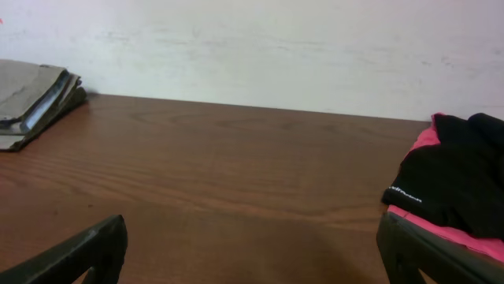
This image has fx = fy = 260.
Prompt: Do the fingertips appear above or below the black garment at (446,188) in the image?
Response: below

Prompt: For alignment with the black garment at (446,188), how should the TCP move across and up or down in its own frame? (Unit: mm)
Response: 276mm right, then 137mm down

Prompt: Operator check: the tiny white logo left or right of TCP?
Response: right

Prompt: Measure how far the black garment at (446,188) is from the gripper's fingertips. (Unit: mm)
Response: roughly 382mm

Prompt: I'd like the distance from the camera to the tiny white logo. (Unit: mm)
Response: roughly 356mm

